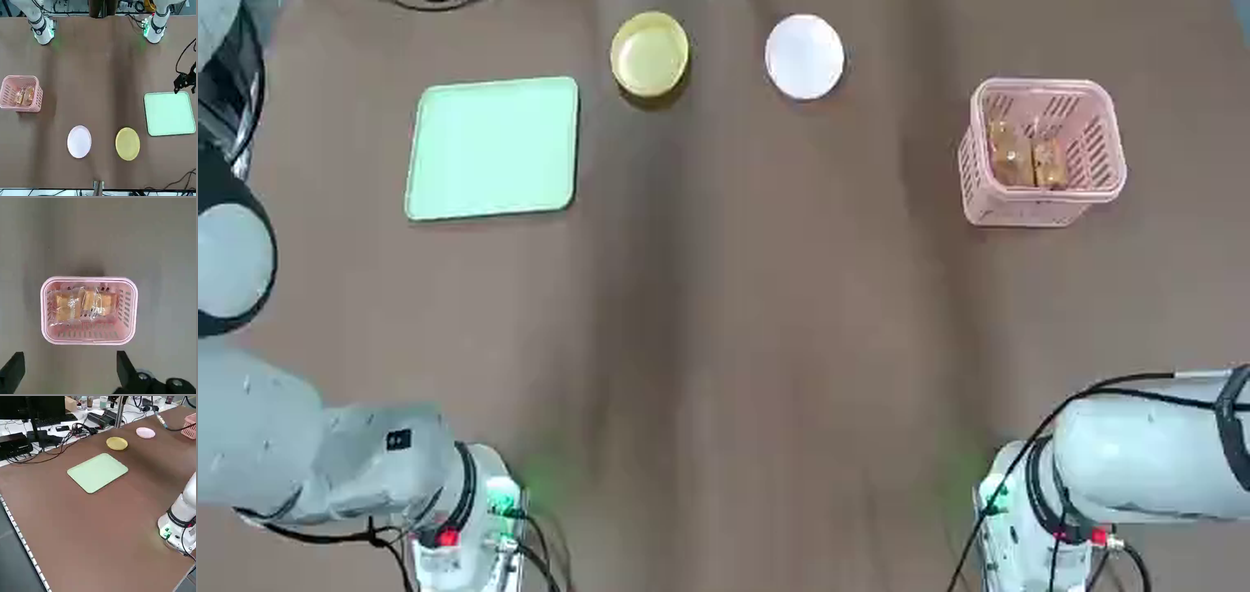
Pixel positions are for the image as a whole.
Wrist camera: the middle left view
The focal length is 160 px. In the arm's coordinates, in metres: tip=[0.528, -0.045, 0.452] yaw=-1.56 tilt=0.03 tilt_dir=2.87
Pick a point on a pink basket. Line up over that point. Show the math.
Pink basket: at (89, 342)
Where the gripper would land: (78, 299)
Gap right in the image ≈ 0.030 m
Gap up in the image ≈ -0.119 m
Image right, in the arm's axes = (cos(yaw), sin(yaw)) = (cos(-1.56), sin(-1.56)) = (0.011, -1.000)
Image up, in the arm's axes = (-sin(yaw), cos(yaw)) = (1.000, 0.011)
Move = gap right × image right + gap up × image up = 0.030 × (0.011, -1.000) + (-0.119) × (1.000, 0.011) = (-0.119, -0.031) m
New position = tip + move = (0.528, -0.045) + (-0.119, -0.031) = (0.409, -0.076) m
Length of the move = √((-0.119)² + (-0.031)²) = 0.123 m
Already lined up (within 0.02 m)? 0.123 ≥ 0.02, so no
